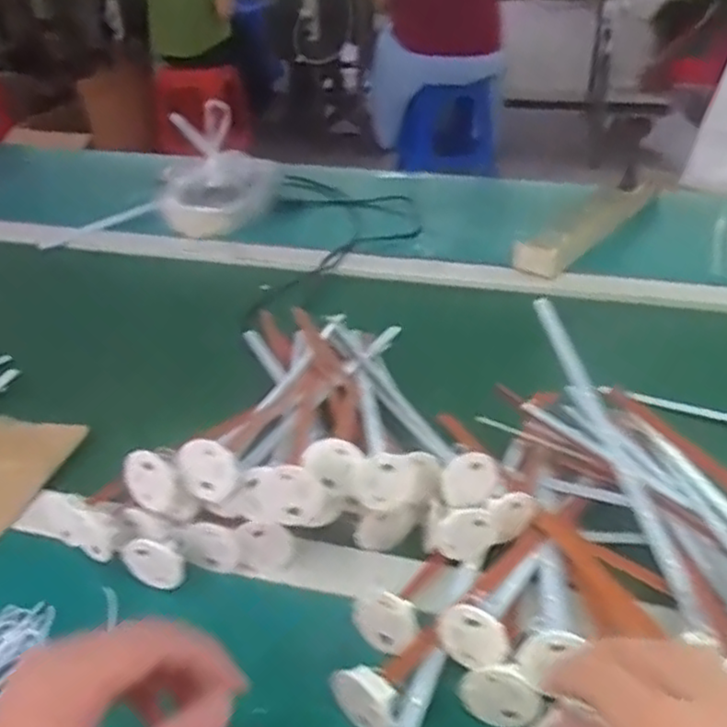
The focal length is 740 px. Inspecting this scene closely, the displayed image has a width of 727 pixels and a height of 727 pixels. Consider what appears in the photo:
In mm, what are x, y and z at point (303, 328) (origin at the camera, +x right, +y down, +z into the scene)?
(-58, -33, 714)

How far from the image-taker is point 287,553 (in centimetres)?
47.8

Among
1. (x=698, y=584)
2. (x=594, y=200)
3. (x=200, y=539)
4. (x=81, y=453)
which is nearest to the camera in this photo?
(x=698, y=584)

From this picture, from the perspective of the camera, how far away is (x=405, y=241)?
920 mm

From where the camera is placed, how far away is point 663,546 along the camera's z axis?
441 millimetres

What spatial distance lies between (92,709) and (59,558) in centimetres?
23.0

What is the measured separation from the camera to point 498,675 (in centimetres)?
37.1

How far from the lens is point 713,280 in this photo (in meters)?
0.83

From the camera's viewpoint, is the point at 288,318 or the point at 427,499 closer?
the point at 427,499

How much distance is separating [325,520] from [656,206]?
2.410 ft

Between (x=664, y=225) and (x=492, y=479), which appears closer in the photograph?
(x=492, y=479)

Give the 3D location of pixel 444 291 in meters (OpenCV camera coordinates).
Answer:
(0.090, -0.080, 0.818)

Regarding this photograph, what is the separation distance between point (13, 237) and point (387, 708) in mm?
1025

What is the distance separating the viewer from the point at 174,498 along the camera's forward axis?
459 mm

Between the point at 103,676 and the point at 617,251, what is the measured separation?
2.820 ft

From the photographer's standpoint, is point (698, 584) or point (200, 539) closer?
point (698, 584)

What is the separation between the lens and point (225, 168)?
3.193ft

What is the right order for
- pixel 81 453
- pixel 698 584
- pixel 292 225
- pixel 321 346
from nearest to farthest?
pixel 698 584 → pixel 81 453 → pixel 321 346 → pixel 292 225

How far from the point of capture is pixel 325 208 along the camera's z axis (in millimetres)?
1016

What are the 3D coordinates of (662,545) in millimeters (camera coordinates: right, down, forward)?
(179, 109, 442)

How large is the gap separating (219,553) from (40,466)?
7.86 inches

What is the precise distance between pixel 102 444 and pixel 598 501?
0.38m

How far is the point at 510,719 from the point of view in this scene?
14.73 inches
